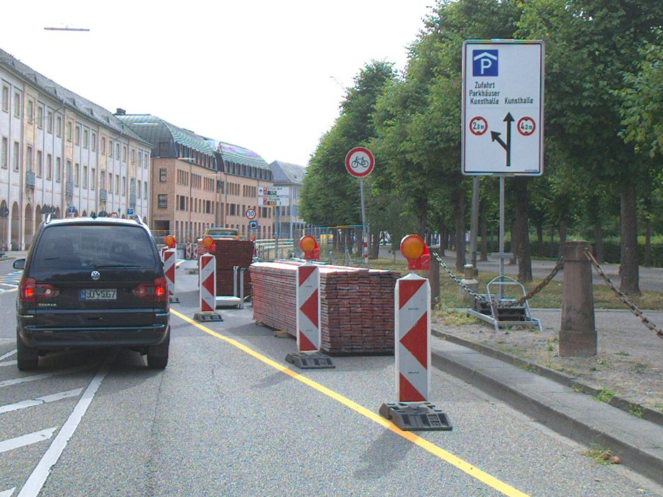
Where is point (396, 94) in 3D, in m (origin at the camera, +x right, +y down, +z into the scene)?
(2.48, -5.65, 35.12)

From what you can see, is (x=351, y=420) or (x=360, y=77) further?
(x=360, y=77)

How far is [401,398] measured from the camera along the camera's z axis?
25.9 feet

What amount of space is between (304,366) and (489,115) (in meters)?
5.59

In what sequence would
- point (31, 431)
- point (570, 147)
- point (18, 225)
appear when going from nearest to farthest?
point (31, 431), point (570, 147), point (18, 225)

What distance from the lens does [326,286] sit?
11.5m

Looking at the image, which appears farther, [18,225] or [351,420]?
[18,225]

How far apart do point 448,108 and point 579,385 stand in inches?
781

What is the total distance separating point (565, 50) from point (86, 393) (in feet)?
50.1

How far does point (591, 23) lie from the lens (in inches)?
830

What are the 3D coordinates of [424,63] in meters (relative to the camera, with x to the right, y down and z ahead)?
(3.44, -6.59, 34.19)

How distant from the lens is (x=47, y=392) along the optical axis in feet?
29.5

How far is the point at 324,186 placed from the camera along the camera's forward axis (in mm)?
62819

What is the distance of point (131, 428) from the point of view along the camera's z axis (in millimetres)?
7386

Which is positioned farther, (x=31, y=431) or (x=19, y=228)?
(x=19, y=228)

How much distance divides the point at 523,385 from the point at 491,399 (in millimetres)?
332

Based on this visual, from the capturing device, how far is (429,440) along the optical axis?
7.17 meters

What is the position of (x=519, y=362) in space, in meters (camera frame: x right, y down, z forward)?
(2.07, 1.20, 10.29)

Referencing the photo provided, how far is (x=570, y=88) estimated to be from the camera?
20.4 meters

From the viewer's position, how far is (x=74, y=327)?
9.41m

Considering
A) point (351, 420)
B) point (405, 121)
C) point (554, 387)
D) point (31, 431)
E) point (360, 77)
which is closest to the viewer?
point (31, 431)

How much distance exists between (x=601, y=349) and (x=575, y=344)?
0.89 feet

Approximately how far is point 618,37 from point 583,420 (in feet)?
49.3
